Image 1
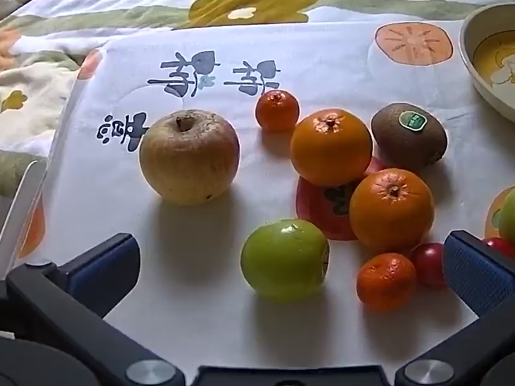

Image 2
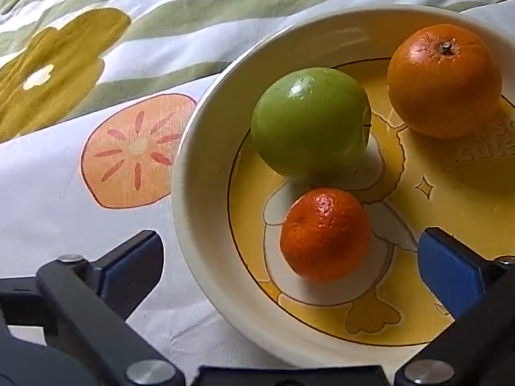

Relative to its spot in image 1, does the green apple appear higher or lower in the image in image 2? higher
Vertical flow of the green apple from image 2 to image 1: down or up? down
